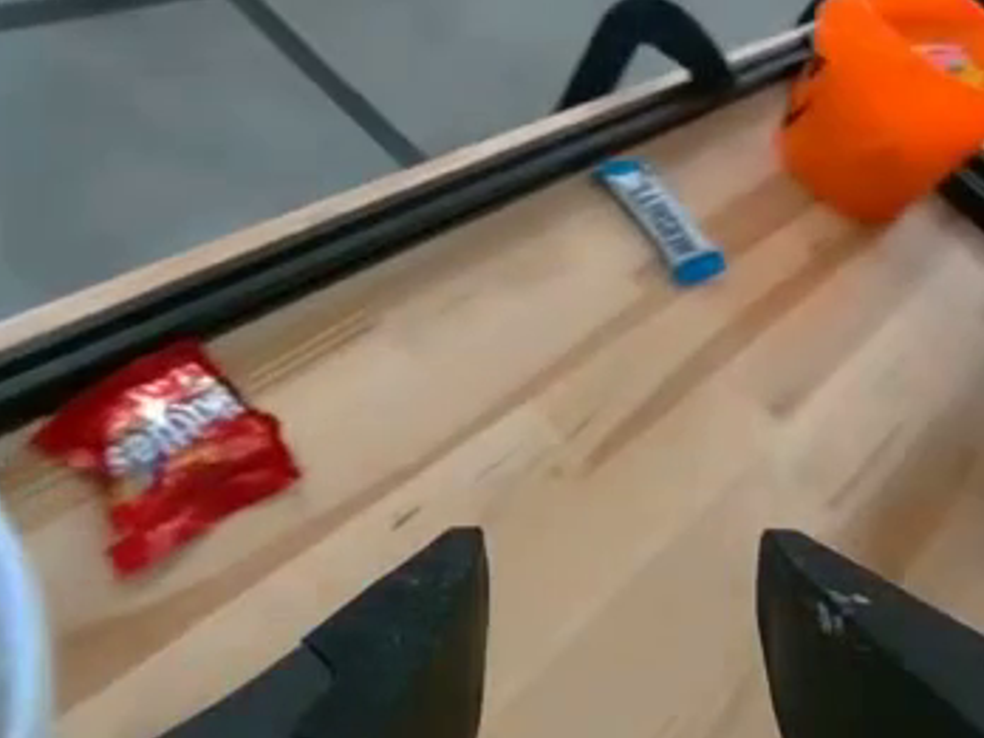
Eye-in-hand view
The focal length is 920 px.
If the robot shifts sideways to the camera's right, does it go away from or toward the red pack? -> away from
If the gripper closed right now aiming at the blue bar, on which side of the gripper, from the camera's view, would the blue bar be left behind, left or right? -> right
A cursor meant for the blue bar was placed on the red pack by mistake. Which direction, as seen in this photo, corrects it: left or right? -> right
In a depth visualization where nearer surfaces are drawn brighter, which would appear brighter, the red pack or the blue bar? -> the red pack
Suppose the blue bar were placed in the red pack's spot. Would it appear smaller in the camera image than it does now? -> no
